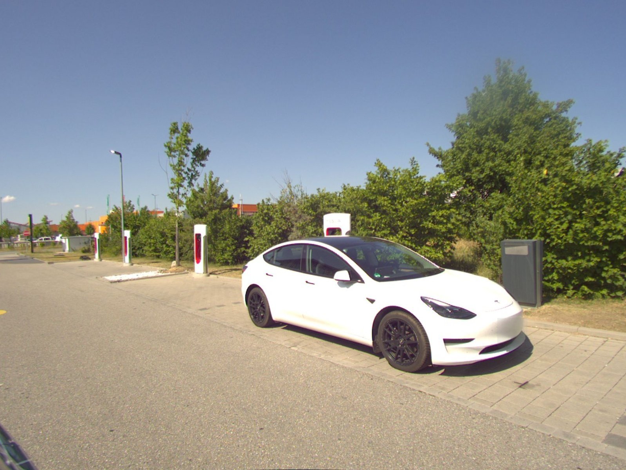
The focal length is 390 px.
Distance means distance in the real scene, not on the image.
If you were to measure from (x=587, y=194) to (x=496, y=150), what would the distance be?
3928mm

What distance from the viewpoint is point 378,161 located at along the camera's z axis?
398 inches

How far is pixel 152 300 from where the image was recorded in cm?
952

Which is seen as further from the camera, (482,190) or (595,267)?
(482,190)

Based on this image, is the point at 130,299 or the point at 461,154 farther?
the point at 461,154

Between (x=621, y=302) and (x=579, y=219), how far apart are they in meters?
1.46

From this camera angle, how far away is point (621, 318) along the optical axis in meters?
5.55

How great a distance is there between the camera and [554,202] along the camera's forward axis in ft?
24.1

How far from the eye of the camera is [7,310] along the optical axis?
8.23 meters

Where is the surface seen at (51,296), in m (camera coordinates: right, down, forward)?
(-7.11, 1.62, 10.37)

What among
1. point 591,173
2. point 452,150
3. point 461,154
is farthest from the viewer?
point 452,150

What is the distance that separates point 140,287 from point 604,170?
12.2 m

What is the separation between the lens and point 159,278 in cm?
1419

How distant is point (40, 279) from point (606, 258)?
60.2 feet

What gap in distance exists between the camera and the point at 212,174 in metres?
28.0

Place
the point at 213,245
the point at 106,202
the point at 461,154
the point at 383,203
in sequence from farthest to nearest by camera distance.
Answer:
the point at 106,202
the point at 213,245
the point at 461,154
the point at 383,203

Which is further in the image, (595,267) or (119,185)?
(119,185)

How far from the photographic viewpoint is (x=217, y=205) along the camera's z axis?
89.6 feet

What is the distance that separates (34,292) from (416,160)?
38.0 feet

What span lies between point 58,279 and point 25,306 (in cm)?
733

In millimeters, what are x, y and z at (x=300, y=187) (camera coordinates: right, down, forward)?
(-449, -1624, 13589)

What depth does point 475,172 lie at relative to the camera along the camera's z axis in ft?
35.1

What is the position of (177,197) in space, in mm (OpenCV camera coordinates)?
(-5576, -1466, 15794)
